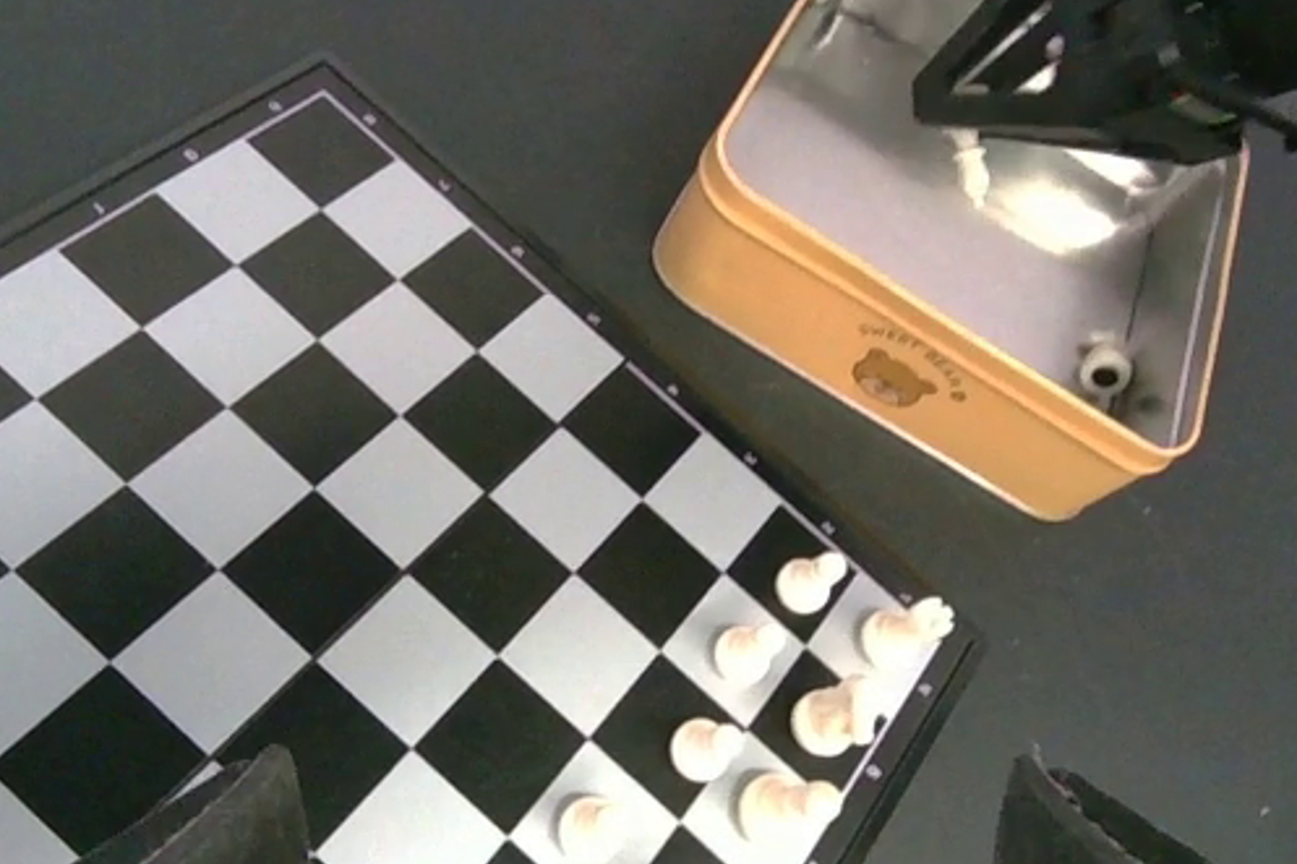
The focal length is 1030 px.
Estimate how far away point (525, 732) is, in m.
0.256
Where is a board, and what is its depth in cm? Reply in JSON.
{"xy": [254, 450], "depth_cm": 26.4}
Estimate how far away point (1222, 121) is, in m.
0.270
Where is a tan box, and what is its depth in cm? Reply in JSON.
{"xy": [953, 280], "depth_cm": 39.2}
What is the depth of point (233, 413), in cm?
26.6
